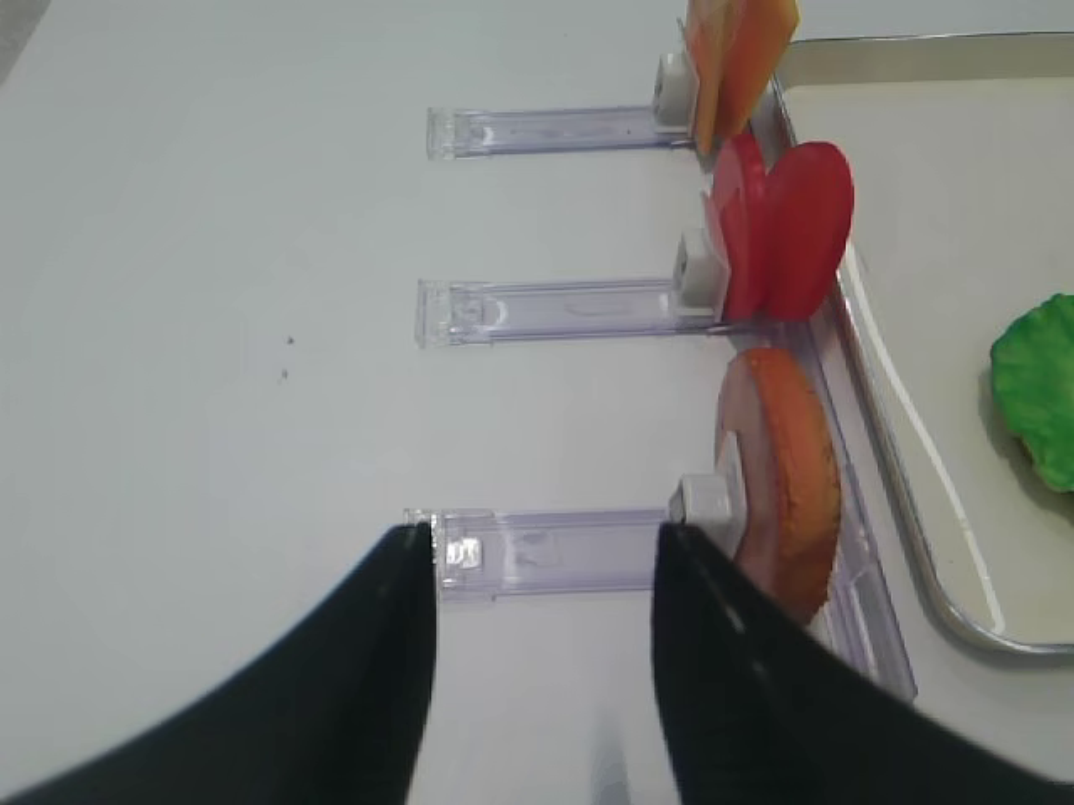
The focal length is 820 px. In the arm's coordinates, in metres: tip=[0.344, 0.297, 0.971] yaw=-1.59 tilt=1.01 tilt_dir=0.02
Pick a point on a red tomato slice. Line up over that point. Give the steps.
Red tomato slice: at (811, 185)
Spot straight below the gripper: (572, 793)
Error right in the image ≈ 0.104 m
Error up in the image ≈ 0.206 m
Image right, in the arm's axes = (cos(yaw), sin(yaw)) = (cos(-1.59), sin(-1.59)) = (-0.019, -1.000)
Image up, in the arm's axes = (-sin(yaw), cos(yaw)) = (1.000, -0.019)
Move = error right × image right + error up × image up = 0.104 × (-0.019, -1.000) + 0.206 × (1.000, -0.019) = (0.204, -0.108) m
New position = tip + move = (0.344, 0.297) + (0.204, -0.108) = (0.548, 0.189) m
Length of the move = √(0.204² + (-0.108)²) = 0.231 m
Lined up already (within 0.02 m)? 0.231 ≥ 0.02, so no
